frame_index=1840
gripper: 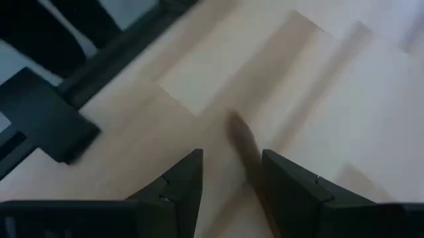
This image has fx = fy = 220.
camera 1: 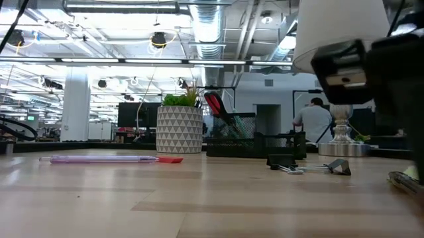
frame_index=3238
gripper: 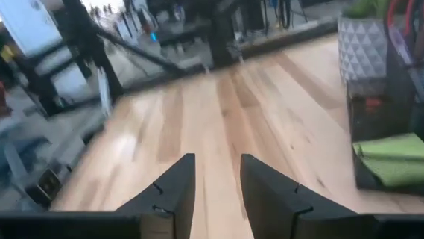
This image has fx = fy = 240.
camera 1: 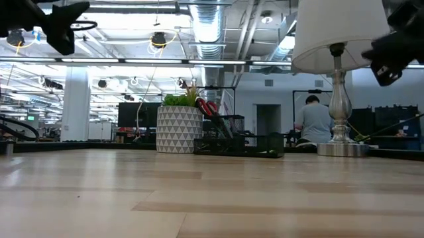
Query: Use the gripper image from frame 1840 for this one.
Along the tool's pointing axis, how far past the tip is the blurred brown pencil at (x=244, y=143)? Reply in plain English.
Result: About 1.7 cm along the axis.
